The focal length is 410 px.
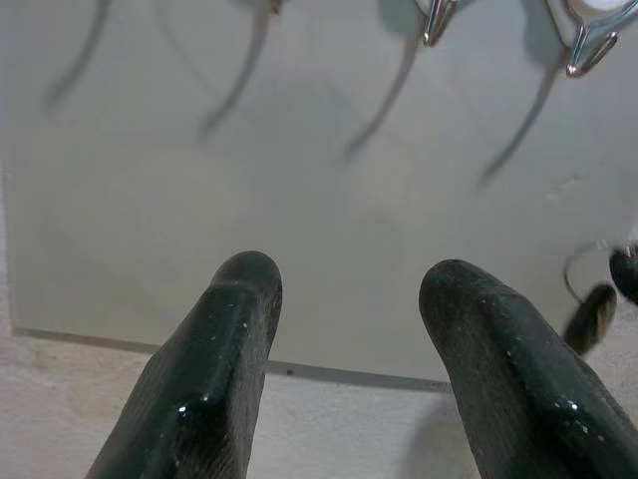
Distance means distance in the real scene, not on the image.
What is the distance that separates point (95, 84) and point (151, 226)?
0.199ft

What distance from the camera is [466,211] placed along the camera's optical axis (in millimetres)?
180

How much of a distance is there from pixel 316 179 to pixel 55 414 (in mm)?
191

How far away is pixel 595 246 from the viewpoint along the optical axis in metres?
0.189

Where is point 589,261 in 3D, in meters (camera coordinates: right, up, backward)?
(0.126, -0.010, -0.191)

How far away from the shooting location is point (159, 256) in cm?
18.5

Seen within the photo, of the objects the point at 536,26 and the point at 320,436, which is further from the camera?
the point at 320,436

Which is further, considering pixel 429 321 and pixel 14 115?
pixel 14 115

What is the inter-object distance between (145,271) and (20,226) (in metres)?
0.057

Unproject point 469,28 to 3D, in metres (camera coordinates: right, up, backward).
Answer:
(0.056, 0.082, -0.156)

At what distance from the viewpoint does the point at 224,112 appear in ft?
0.540

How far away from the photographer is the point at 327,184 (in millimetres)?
175

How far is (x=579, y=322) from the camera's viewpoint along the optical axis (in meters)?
0.204

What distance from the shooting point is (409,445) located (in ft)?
0.763

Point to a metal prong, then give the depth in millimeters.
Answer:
(579, 52), 159 millimeters

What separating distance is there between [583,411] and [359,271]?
135mm

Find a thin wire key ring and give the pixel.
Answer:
[573,274]

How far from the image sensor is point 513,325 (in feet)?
0.220

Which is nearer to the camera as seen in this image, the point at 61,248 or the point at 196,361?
the point at 196,361
